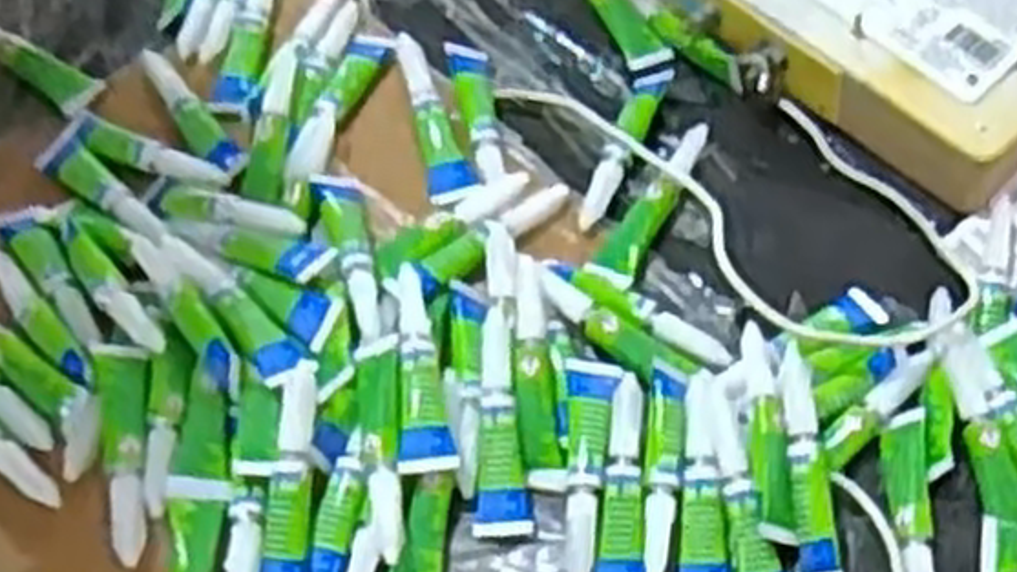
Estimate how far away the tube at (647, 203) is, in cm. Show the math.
Endpoints: (698, 123), (613, 275)
Physical size ≈ 6.9 cm
Size in the image = √((698 - 613)² + (275 - 123)²) = 174 px
Focal length ≈ 1430 px
Distance from the camera = focal length · physical size / size in the image = 1430 · 6.9 / 174 = 56.7 cm
